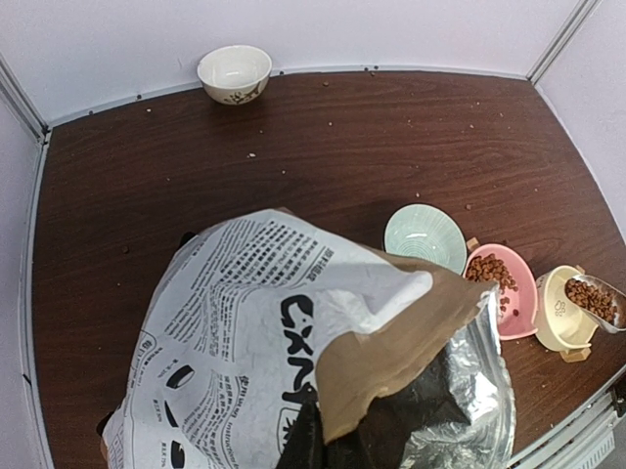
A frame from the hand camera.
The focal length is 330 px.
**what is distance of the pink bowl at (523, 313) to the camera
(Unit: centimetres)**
39 cm

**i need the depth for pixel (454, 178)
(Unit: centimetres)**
50 cm

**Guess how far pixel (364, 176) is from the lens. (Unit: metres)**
0.48 m

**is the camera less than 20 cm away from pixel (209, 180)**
Nope

